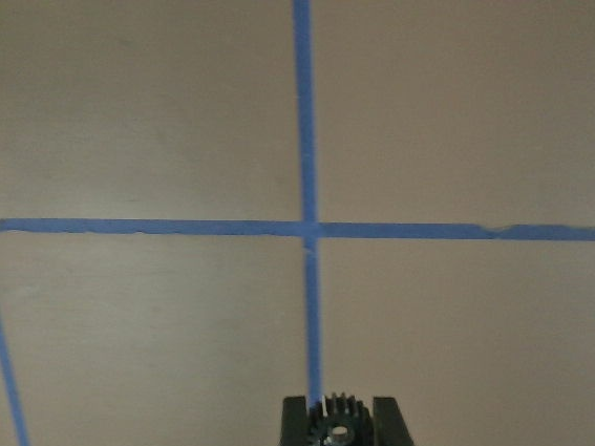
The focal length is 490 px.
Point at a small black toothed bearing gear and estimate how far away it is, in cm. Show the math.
Location: (341, 427)
Edge pixels: (310, 431), (372, 431)
Apparent size = 372 - 310 = 62 px
Actual size: about 1.7 cm
Distance from the camera = focal length * actual size / apparent size = 490 * 1.7 / 62 = 13.4 cm
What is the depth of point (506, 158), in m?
0.289
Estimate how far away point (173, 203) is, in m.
0.321
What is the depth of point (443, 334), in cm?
32.5
